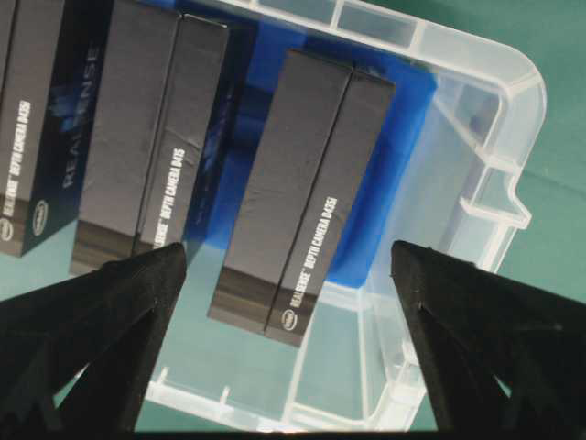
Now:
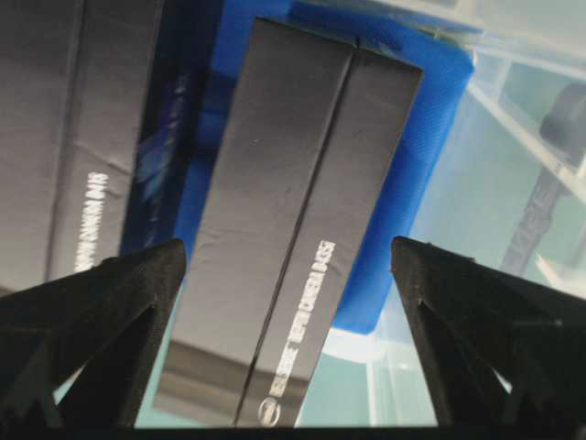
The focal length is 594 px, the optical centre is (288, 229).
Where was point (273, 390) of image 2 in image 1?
[292, 303]
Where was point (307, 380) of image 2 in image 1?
[316, 295]
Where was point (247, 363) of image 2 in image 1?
[275, 283]
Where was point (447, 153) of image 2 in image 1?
[417, 147]
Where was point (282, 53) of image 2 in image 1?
[305, 72]
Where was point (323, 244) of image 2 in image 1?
[329, 199]
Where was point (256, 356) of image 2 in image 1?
[282, 278]
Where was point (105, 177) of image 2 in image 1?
[184, 152]
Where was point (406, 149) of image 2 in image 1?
[388, 144]
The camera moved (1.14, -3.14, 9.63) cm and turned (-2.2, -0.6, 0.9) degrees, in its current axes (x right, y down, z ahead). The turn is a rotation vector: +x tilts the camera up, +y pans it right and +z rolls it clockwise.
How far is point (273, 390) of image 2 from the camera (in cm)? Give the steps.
Match in image 1: (292, 303)
Lens distortion: small
Corrected for the turn = (292, 303) rotated by (2.2, 0.6, -0.9) degrees = (299, 280)
Parallax in y = 280 - 390 = -110 px
Pixels from centre = 280 - 229 = 51 px
Depth = (focal length * move down - pixels from centre * move ahead) / parallax = (594 * (-3.14) - 51 * 9.63) / (-110) = (-1865.16 - 491.13) / (-110) = -2356.29 / (-110) = 21.4 cm
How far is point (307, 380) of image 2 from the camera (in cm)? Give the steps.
Match in image 1: (316, 295)
Lens distortion: small
Corrected for the turn = (316, 295) rotated by (2.2, 0.6, -0.9) degrees = (323, 272)
Parallax in y = 272 - 380 = -108 px
Pixels from centre = 272 - 229 = 43 px
Depth = (focal length * move down - pixels from centre * move ahead) / parallax = (594 * (-3.14) - 43 * 9.63) / (-108) = (-1865.16 - 414.09) / (-108) = -2279.25 / (-108) = 21.1 cm
